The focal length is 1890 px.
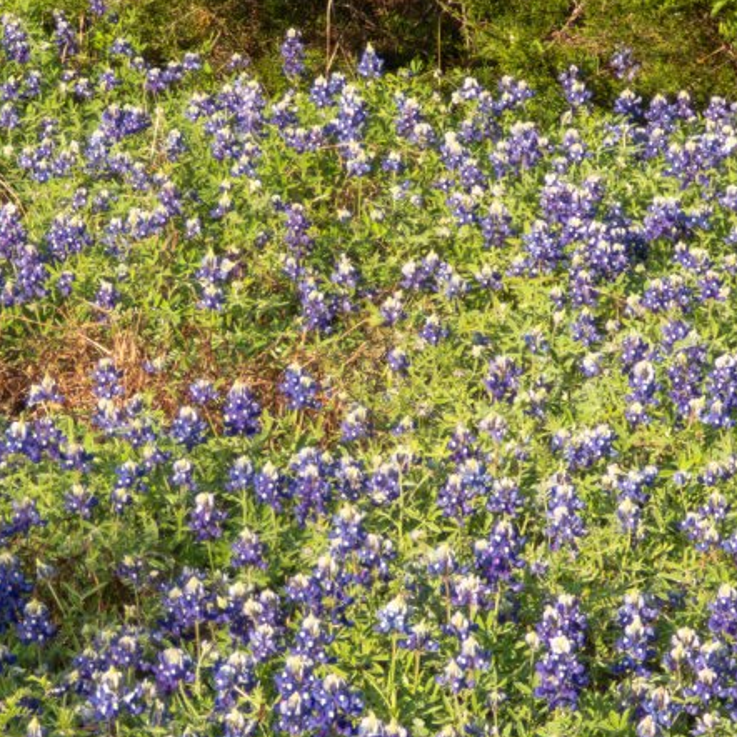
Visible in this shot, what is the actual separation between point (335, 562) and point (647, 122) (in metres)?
3.71

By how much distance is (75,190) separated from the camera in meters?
6.37

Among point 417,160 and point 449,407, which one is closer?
point 449,407

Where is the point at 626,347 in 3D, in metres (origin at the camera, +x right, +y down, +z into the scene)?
(0.71, -0.06, 5.23)

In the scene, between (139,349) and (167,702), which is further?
(139,349)

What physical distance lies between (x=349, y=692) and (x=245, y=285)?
254 cm

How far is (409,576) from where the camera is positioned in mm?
4344

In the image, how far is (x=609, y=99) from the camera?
7819 millimetres

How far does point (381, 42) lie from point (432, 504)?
13.2 ft

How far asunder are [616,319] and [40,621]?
7.73 ft

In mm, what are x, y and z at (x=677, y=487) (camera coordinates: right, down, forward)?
(772, 299, 4726)

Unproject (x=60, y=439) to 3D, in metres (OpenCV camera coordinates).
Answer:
(-0.79, 0.18, 4.86)

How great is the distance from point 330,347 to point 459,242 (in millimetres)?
800

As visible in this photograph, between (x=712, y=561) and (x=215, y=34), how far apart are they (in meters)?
4.51

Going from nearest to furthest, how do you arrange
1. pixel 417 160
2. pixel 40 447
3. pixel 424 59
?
pixel 40 447 → pixel 417 160 → pixel 424 59

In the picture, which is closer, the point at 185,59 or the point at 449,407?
the point at 449,407

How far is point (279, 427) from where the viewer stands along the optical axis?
17.4ft

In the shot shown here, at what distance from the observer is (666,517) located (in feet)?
15.1

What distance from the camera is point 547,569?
4363 mm

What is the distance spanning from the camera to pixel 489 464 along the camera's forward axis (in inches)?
188

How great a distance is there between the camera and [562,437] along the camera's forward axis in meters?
4.81

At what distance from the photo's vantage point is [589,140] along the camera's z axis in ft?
23.5

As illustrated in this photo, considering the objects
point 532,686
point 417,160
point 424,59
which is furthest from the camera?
point 424,59
